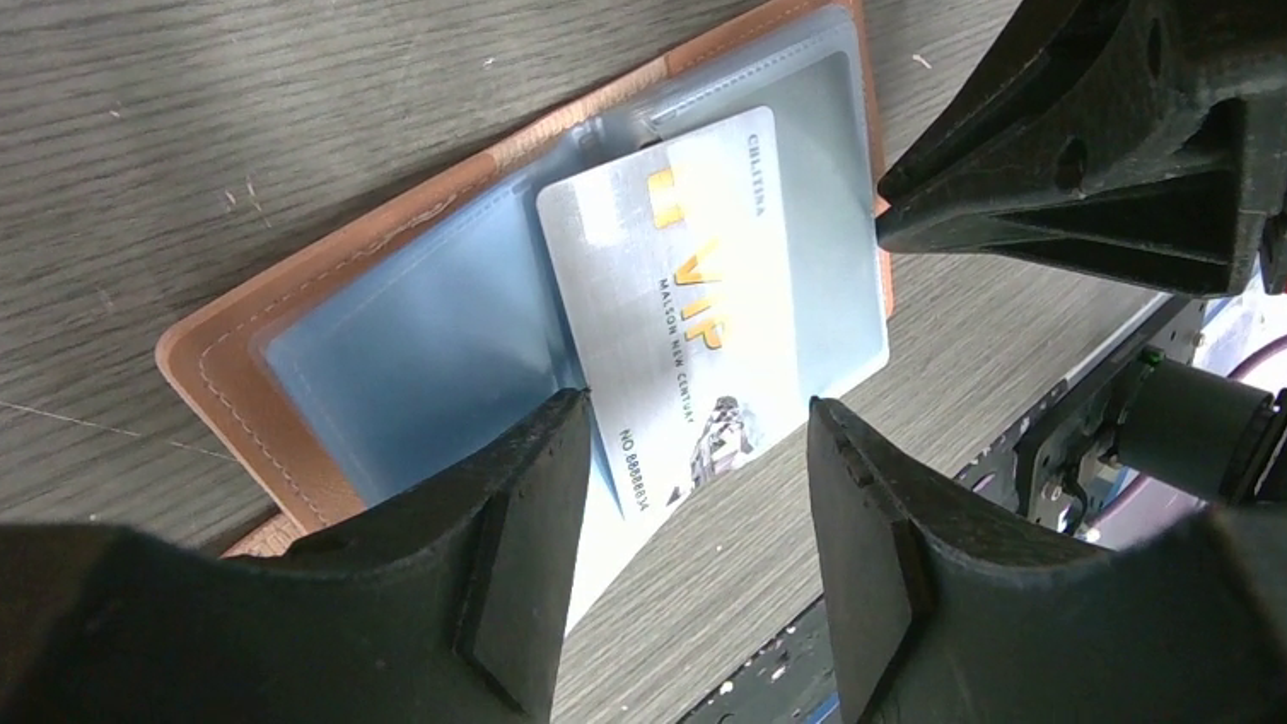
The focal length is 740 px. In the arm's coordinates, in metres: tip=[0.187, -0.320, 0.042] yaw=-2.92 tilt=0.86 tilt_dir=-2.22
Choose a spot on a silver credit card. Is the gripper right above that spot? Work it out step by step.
Silver credit card: pixel (664, 221)
Spot straight below the gripper: (654, 384)
Error right in the picture ≈ 0.001 m
Error up in the picture ≈ 0.037 m
Picture right, in the arm's axes = (cos(yaw), sin(yaw)) = (cos(-2.92), sin(-2.92)) = (-0.976, -0.220)
Picture up, in the arm's axes = (-sin(yaw), cos(yaw)) = (0.220, -0.976)
Move = error right * picture right + error up * picture up = 0.001 * (-0.976, -0.220) + 0.037 * (0.220, -0.976) = (0.007, -0.036) m
Target = tip + move = (0.187, -0.320) + (0.007, -0.036) = (0.194, -0.356) m
Distance to move = sqrt(0.007^2 + (-0.036)^2) = 0.037 m
Lined up (within 0.02 m)? 0.037 >= 0.02, so no
